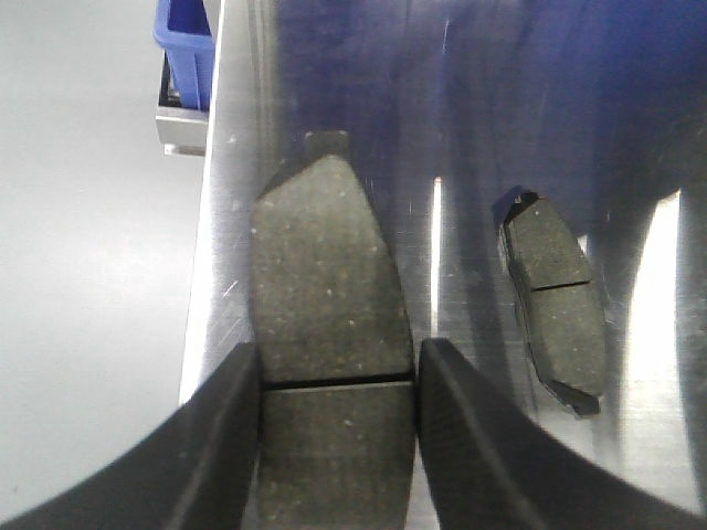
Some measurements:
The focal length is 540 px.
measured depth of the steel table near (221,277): 284 mm.
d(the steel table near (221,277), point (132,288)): 829 mm.
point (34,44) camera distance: 1152 mm.
